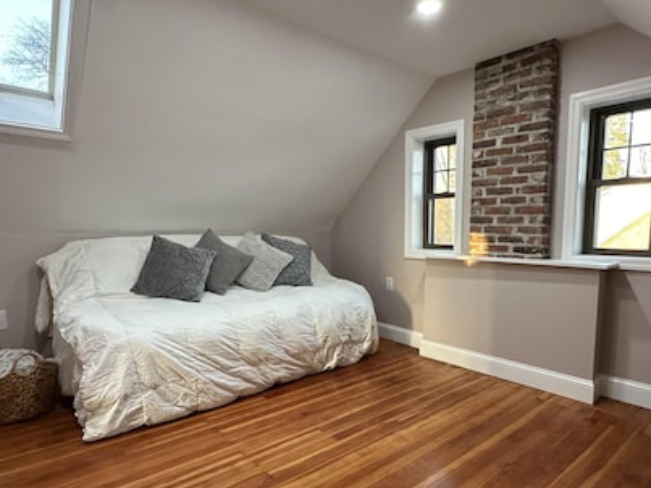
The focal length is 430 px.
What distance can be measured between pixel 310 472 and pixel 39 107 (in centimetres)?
259

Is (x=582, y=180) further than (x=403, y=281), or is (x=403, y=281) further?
(x=403, y=281)

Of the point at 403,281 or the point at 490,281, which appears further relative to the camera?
the point at 403,281

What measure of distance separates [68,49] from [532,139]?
285 cm

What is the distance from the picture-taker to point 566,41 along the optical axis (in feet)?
9.43

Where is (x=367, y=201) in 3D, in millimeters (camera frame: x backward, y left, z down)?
(-4342, -447, -414)

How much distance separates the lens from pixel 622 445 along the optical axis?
200 cm

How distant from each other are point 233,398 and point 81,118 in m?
1.92

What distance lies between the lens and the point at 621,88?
259cm

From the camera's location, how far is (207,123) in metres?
3.15

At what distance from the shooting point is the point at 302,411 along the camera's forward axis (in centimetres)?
252

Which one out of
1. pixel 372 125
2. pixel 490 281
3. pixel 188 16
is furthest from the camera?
pixel 372 125

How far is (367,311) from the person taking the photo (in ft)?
11.4

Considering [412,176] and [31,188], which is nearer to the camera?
[31,188]

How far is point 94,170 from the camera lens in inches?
120

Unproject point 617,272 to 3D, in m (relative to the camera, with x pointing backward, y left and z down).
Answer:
(-2.57, -1.86, 0.18)

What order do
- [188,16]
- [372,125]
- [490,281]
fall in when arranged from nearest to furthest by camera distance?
[188,16], [490,281], [372,125]

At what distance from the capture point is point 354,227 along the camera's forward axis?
4513mm

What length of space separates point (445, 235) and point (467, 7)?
1.86 metres

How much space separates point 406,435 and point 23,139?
2774mm

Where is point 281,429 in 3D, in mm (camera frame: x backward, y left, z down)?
(-2303, 228, 1020)

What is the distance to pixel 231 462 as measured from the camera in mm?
1970

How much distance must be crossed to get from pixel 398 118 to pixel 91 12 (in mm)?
2385
